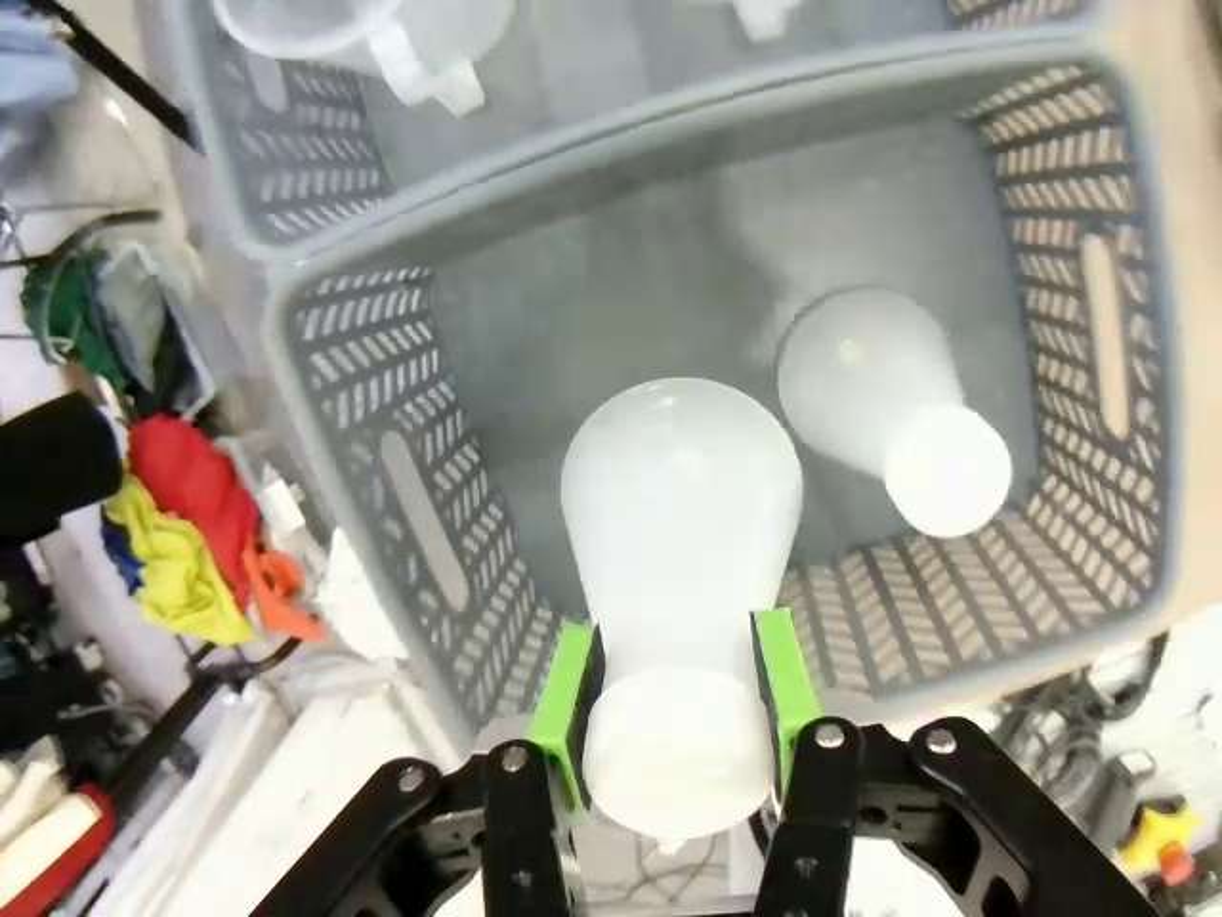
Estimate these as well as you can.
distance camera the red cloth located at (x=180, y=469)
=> Around 119.6 cm.
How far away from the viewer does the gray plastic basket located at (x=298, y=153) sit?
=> Around 23.7 cm.
